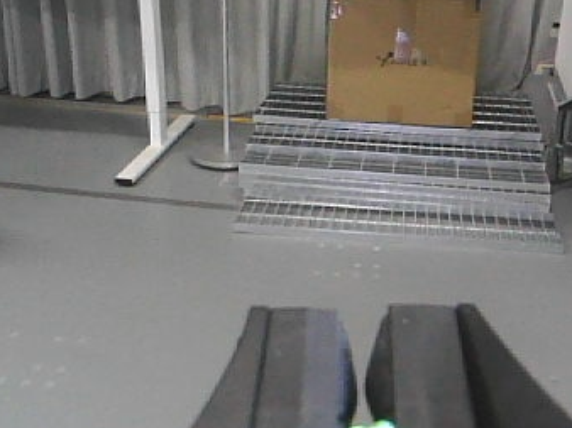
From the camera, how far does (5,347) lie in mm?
2011

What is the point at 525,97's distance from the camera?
10.147 feet

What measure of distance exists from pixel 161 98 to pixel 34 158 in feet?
1.611

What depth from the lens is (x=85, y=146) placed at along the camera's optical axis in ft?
10.383

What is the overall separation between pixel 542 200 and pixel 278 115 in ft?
3.194

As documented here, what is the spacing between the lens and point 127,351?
1.993 meters

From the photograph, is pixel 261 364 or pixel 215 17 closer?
pixel 261 364

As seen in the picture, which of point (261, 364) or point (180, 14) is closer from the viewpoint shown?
point (261, 364)

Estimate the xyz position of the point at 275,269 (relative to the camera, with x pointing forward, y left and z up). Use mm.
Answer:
(2329, 29, -153)

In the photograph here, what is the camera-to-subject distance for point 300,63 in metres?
3.405

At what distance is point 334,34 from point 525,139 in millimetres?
719

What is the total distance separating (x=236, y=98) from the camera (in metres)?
3.427

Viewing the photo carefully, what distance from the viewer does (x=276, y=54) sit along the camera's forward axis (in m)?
3.345

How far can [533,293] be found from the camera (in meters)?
2.001

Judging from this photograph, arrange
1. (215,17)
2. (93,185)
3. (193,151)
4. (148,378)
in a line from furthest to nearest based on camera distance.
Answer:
1. (215,17)
2. (193,151)
3. (93,185)
4. (148,378)

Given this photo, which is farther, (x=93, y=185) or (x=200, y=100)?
(x=200, y=100)

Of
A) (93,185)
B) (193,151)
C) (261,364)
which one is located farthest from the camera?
(193,151)

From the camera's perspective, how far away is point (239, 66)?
11.011 feet

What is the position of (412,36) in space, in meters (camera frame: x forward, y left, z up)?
(2.628, -0.404, 0.572)

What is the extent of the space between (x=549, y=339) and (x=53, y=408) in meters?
1.060

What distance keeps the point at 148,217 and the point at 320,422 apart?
2.577 m

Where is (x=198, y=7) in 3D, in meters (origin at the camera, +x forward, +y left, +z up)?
(3.328, 0.349, 0.827)

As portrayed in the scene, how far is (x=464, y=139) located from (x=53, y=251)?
132.0 cm
